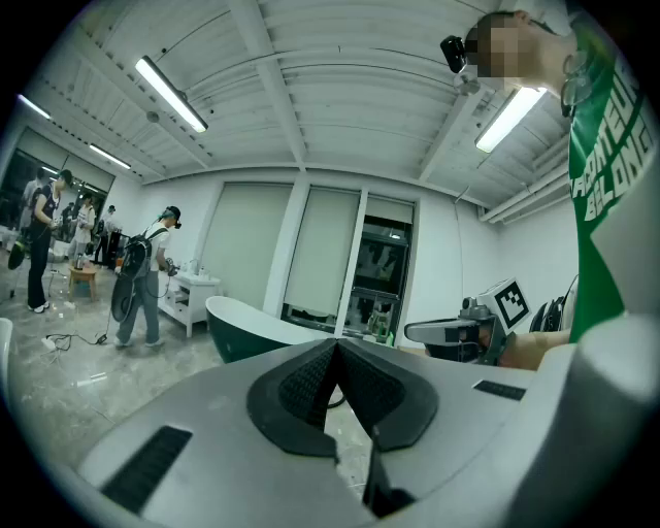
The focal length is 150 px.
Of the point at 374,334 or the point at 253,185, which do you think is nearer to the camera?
the point at 374,334

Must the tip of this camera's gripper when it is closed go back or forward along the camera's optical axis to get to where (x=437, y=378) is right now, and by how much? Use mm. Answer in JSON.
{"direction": "back", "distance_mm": 58}

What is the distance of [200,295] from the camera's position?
5.518ft

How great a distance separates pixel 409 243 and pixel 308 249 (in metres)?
1.436

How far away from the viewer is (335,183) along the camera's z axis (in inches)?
82.33

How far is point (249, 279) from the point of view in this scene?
7.050ft

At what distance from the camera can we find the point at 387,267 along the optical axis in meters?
2.139

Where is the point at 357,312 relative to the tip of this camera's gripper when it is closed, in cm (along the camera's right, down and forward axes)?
(32.9, 63.8, 201.4)

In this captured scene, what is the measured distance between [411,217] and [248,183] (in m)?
2.755

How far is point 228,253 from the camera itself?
2.221m

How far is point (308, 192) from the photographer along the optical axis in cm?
225.0

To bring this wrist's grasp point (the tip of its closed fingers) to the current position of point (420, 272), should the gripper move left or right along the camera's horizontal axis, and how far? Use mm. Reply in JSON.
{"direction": "right", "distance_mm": 1078}

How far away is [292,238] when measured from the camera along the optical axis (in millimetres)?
2044

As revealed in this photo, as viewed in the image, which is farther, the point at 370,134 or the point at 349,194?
the point at 349,194

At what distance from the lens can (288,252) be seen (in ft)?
6.592

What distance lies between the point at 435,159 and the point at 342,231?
1446 mm

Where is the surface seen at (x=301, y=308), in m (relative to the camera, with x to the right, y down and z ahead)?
(-0.443, 0.632, 2.115)

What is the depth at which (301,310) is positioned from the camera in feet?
7.012

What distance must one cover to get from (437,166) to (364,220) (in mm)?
1232

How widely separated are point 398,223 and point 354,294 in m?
1.226

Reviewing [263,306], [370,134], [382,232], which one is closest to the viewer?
[370,134]

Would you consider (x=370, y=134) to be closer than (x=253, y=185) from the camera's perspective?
Yes

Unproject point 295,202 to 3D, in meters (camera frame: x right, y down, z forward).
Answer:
(-0.535, -0.867, 2.090)

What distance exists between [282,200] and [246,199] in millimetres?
661

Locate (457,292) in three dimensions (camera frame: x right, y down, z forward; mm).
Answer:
(1624, 374, 1717)

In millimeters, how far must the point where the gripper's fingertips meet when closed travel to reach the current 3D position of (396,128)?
2018

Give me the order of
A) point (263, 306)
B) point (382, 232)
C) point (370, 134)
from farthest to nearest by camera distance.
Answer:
1. point (382, 232)
2. point (263, 306)
3. point (370, 134)
